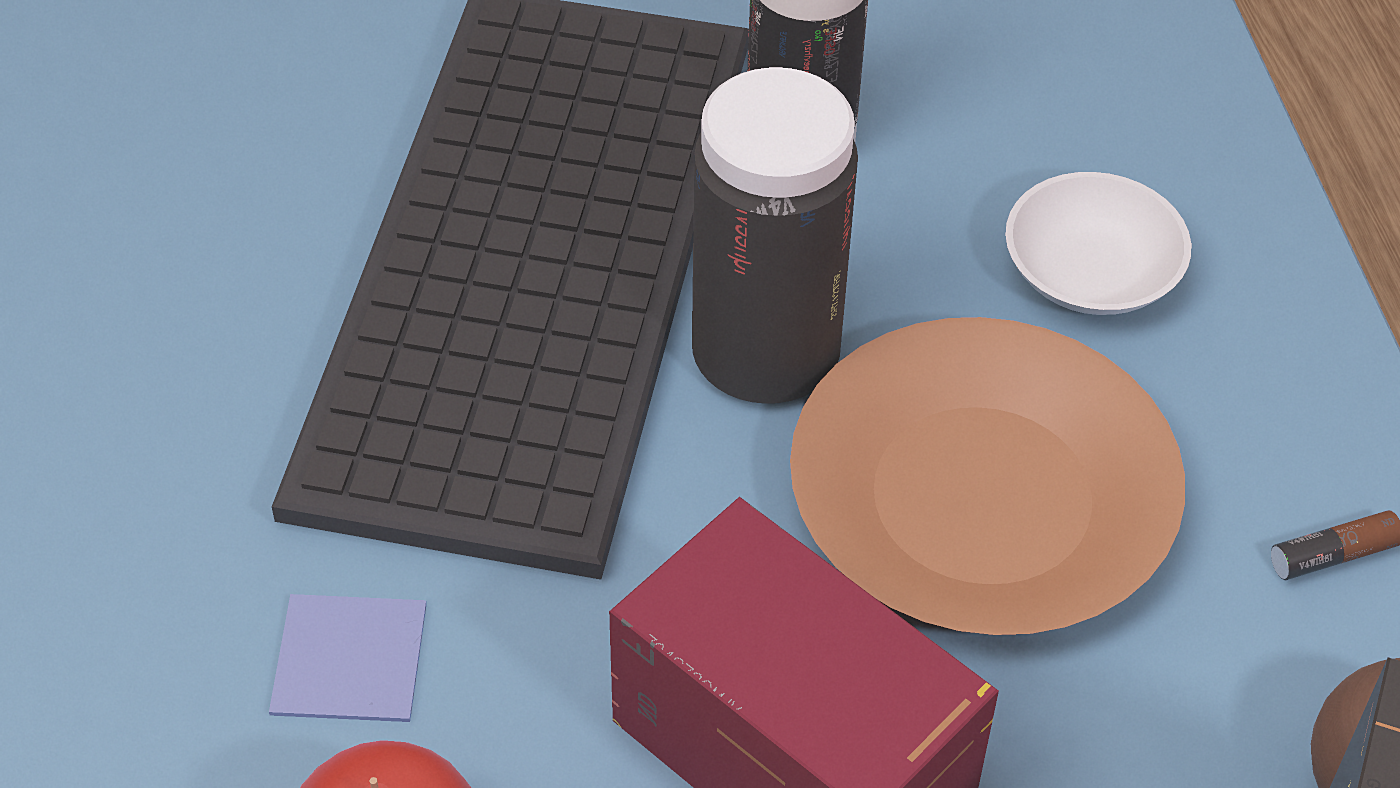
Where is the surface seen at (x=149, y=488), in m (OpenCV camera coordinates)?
(-0.216, 0.037, 0.942)

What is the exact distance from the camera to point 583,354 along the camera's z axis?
96.5 centimetres

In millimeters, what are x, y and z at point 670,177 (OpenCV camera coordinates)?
(-13, -93, 1028)

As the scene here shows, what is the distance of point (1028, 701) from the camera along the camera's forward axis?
88.6cm

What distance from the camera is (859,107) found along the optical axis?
1.077m

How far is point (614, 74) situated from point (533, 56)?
0.037 m

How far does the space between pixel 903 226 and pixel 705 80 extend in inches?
4.42

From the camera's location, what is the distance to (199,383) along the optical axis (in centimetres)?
97.5

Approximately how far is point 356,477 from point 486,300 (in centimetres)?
10.1

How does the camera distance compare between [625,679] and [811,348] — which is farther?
[811,348]

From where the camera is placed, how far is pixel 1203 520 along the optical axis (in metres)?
0.938

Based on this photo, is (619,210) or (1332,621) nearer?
(1332,621)

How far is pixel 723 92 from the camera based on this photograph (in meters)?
0.887

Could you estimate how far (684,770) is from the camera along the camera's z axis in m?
0.858

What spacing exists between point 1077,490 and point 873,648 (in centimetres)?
16.5

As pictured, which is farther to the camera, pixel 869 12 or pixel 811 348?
pixel 869 12

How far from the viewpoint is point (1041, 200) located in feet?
3.346
